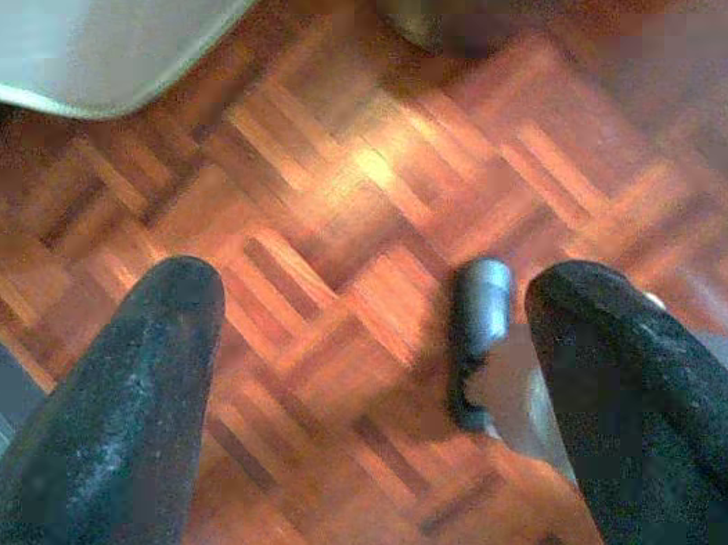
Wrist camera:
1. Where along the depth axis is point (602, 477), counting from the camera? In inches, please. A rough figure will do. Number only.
3
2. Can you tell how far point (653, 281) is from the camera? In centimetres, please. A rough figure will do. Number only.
62
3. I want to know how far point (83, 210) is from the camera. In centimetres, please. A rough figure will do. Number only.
69
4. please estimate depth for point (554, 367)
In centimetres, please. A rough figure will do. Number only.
10
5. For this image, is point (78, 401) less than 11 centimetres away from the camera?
yes
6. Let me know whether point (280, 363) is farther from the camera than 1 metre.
no
